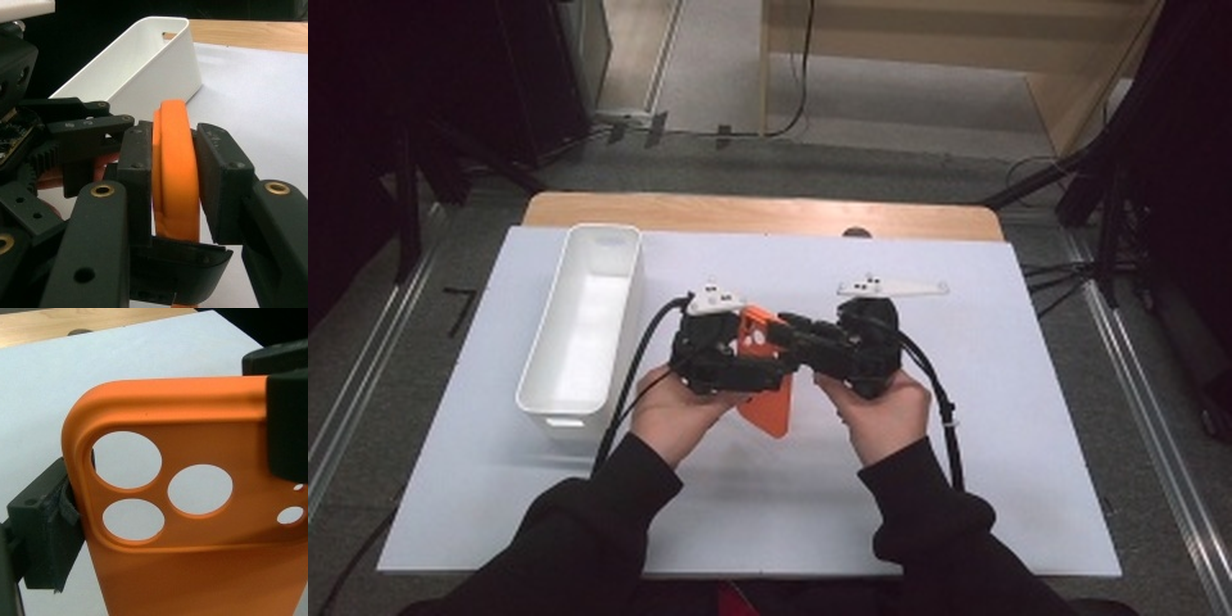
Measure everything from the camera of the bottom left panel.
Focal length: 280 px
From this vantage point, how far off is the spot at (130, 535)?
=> 21.9 centimeters.
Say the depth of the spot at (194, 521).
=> 7.5 centimeters.
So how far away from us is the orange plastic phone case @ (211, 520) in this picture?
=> 7.5 centimeters.
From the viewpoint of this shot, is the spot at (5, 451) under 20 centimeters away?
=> No.
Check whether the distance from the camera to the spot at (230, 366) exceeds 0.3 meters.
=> Yes.
